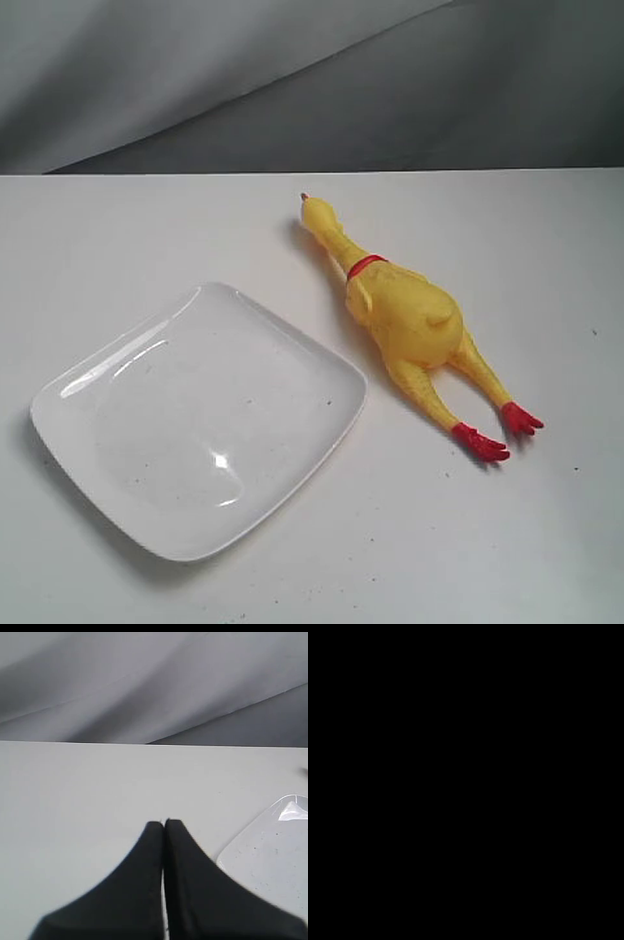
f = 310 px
**Question:** The plate seen at x=259, y=851 is how far from the camera? Round it. Don't use digits.
**Answer:** Sixteen inches

**Question:** The spot at x=1, y=680 — depth? Round it. Don't use digits.
**Answer:** Thirty-one inches

**Question:** Looking at this photo, is the spot at x=143, y=779 farther from the camera than the spot at x=233, y=646?
**Answer:** No

**Question:** Estimate how far from the lens the spot at x=90, y=724 is. Round it. Don't use digits.
**Answer:** Thirty-four inches

**Question:** Depth to the spot at x=68, y=662, please. Round it. Don't use digits.
**Answer:** Thirty inches

**Question:** What is the direct line distance between the plate seen at x=259, y=851 and the spot at x=193, y=899? Round it. Don't use digits.
**Answer:** Fourteen inches

**Question:** How far into the scene is the spot at x=236, y=897, counting from the camera? Round it. Don't use digits.
**Answer:** Three inches

